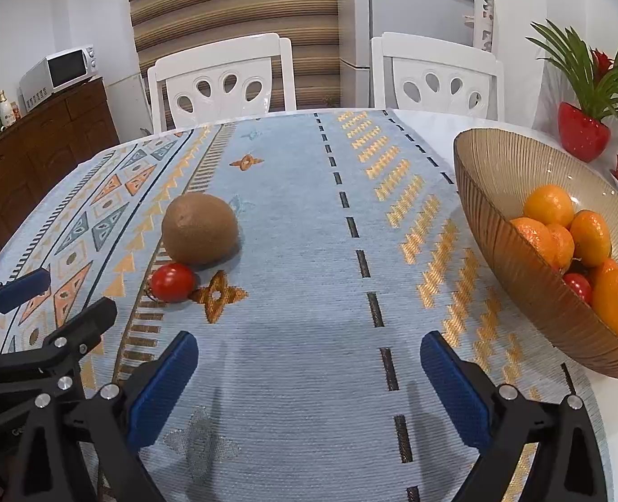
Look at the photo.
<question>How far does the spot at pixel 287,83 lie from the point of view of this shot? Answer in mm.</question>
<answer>557 millimeters</answer>
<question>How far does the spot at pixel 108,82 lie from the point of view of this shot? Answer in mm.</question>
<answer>1263 millimeters</answer>
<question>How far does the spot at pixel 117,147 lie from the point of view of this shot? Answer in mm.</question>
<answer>485 millimeters</answer>
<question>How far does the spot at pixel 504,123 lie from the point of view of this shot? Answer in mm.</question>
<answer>488 millimeters</answer>
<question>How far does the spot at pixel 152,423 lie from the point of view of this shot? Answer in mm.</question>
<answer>59 millimeters</answer>
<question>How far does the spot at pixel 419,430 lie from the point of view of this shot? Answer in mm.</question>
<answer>111 millimeters</answer>
